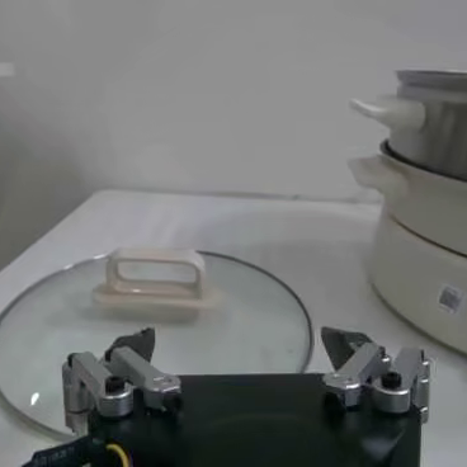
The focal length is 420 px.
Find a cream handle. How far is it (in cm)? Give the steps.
Pixel: (173, 289)
Endpoints: (107, 270), (204, 275)
Apparent size = sqrt((204 - 107)^2 + (275 - 270)^2) = 97 px
True size: about 9.0 cm
Depth = focal length * true size / apparent size = 420 * 9.0 / 97 = 39.0 cm
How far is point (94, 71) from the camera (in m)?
0.710
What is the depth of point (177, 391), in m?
0.152
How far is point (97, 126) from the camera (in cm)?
74.6
